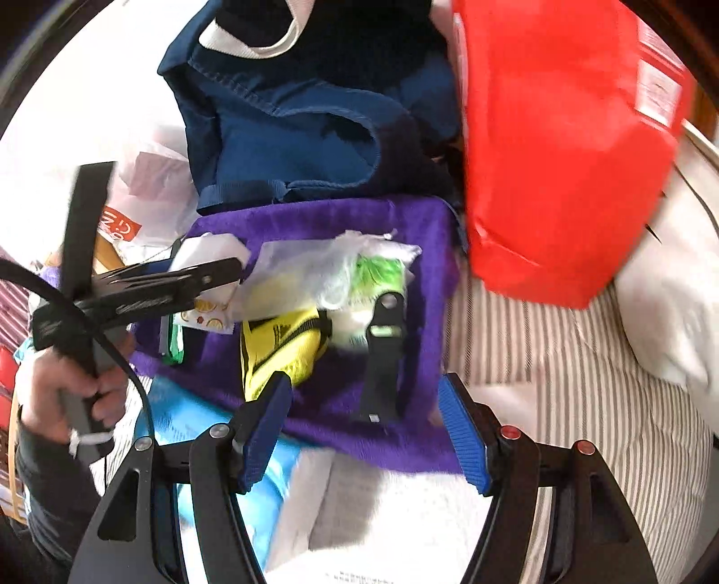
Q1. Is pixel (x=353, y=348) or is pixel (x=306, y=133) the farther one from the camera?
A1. Pixel (x=306, y=133)

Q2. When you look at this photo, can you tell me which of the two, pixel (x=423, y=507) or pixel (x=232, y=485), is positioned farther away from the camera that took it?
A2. Pixel (x=423, y=507)

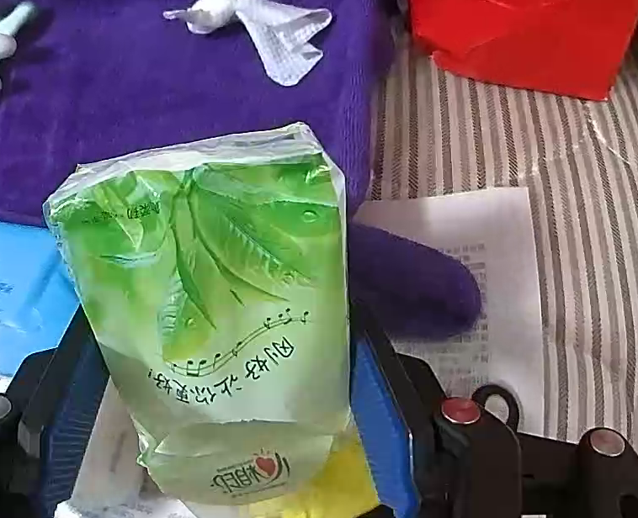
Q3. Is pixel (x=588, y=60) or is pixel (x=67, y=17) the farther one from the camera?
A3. Pixel (x=67, y=17)

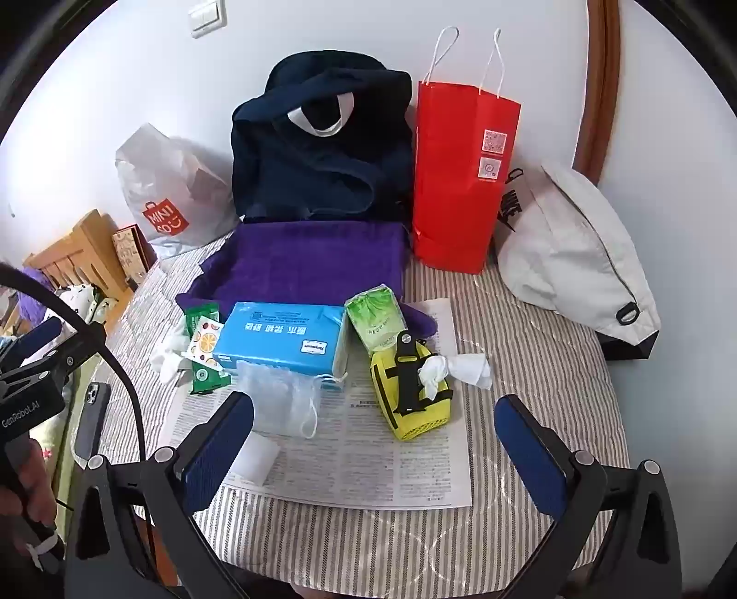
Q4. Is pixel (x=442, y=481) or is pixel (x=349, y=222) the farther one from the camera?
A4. Pixel (x=349, y=222)

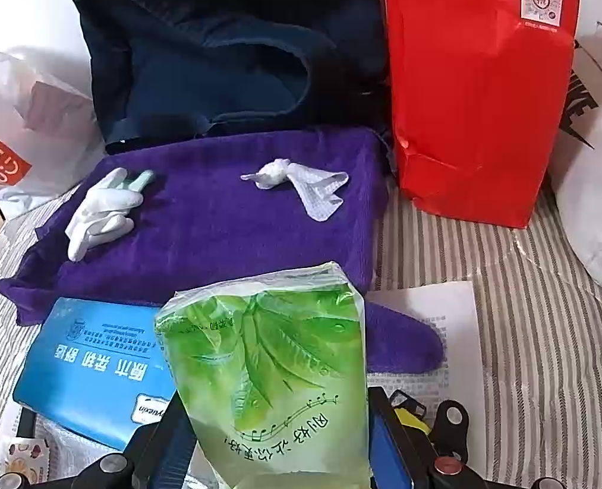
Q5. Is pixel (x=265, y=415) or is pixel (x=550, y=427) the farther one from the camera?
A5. Pixel (x=550, y=427)

